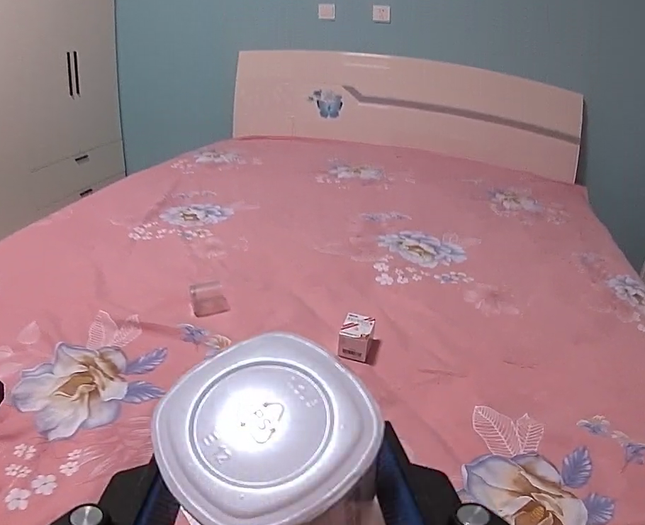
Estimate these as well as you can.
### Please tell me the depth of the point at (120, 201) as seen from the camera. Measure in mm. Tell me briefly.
The point at (120, 201) has a depth from the camera of 1250 mm.

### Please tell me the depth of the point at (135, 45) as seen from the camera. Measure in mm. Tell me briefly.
The point at (135, 45) has a depth from the camera of 2323 mm.

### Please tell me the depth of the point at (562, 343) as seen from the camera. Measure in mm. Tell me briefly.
The point at (562, 343) has a depth from the camera of 691 mm.

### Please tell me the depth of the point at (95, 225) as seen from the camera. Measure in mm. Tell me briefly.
The point at (95, 225) has a depth from the camera of 1072 mm.

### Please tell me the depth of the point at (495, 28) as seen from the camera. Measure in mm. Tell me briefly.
The point at (495, 28) has a depth from the camera of 1774 mm.

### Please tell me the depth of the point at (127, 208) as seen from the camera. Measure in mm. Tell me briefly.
The point at (127, 208) has a depth from the camera of 1203 mm.

